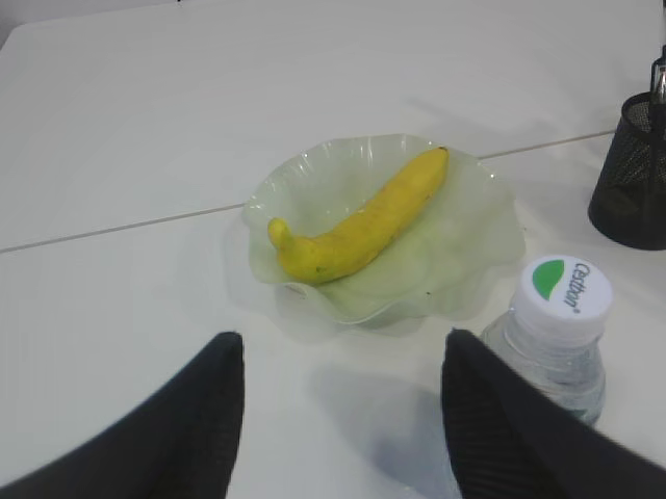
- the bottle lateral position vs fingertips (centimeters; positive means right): 7.2
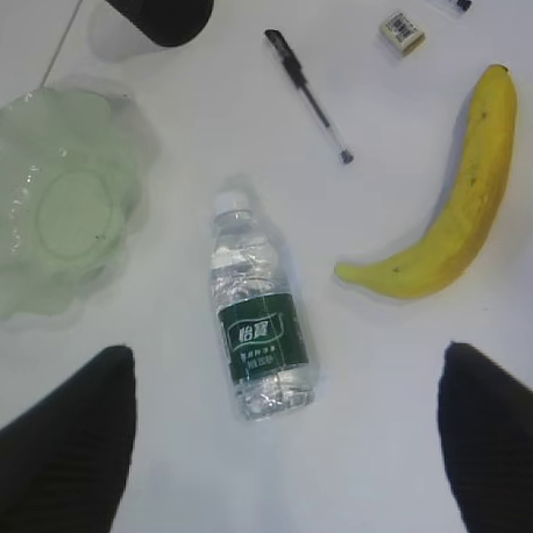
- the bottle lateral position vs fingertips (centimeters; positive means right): -2.1
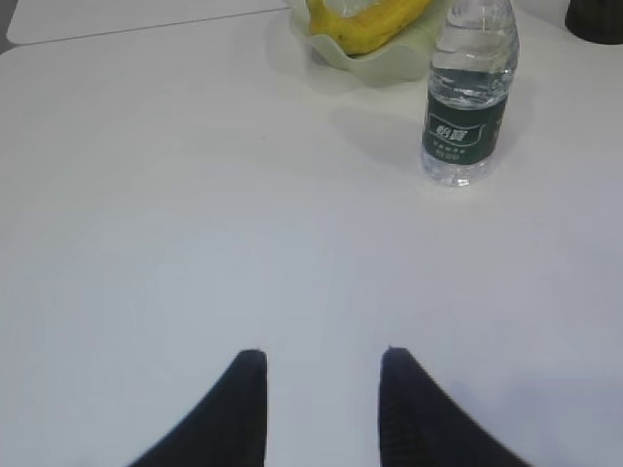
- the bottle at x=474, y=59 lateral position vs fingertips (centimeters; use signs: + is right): 10.4
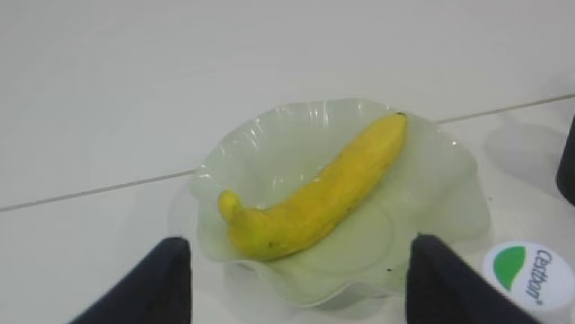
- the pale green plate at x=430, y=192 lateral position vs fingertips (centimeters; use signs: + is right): 10.8
